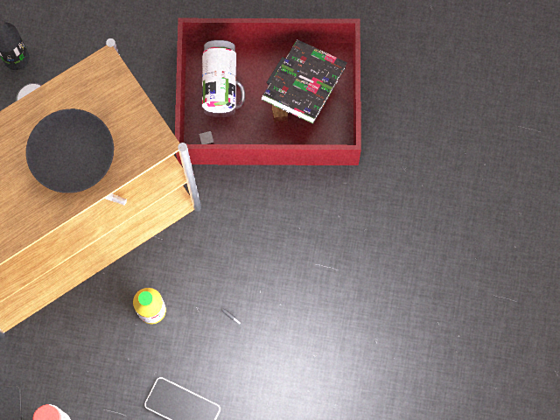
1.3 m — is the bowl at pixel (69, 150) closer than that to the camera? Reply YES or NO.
NO
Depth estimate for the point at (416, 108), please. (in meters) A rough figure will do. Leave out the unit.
3.2
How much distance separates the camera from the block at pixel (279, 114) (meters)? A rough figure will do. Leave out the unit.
3.1
